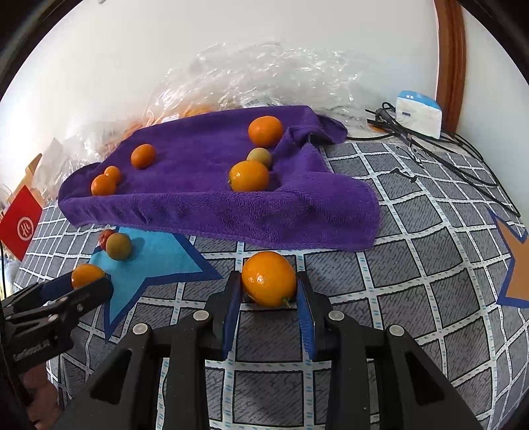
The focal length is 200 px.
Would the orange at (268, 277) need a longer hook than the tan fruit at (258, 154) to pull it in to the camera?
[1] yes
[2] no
[2] no
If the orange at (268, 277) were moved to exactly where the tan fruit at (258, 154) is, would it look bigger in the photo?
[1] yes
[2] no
[2] no
